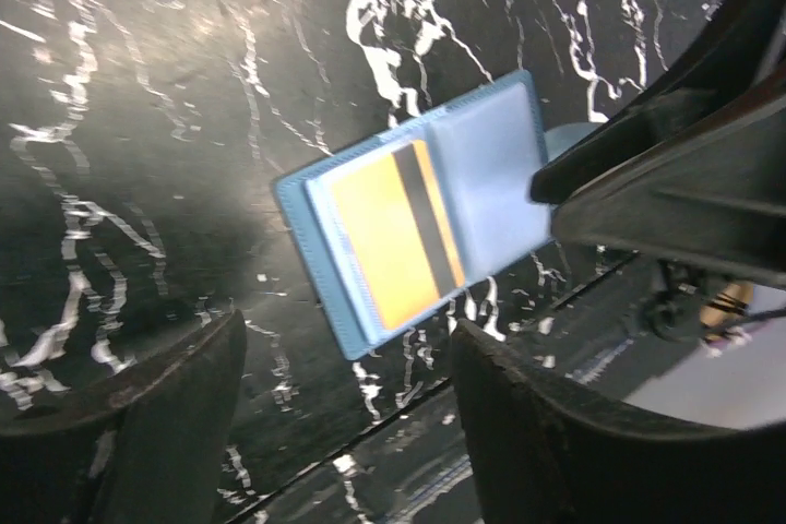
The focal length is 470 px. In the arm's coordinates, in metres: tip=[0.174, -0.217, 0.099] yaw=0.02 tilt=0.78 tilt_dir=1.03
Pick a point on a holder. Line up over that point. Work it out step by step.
Holder: pixel (492, 164)
Going straight down, the gripper lands at: (261, 266)
Offset right in the picture ≈ 0.127 m
Offset up in the picture ≈ 0.046 m
Picture right, in the arm's axes = (cos(yaw), sin(yaw)) = (cos(0.02), sin(0.02)) = (1.000, 0.020)
Picture up, in the arm's axes = (-sin(yaw), cos(yaw)) = (-0.020, 1.000)
Move = offset right * picture right + offset up * picture up = 0.127 * (1.000, 0.020) + 0.046 * (-0.020, 1.000) = (0.126, 0.049) m
New position = tip + move = (0.174, -0.217) + (0.126, 0.049) = (0.300, -0.168) m
Distance to move = sqrt(0.126^2 + 0.049^2) = 0.135 m
Already lined up (within 0.02 m)? 0.135 >= 0.02, so no
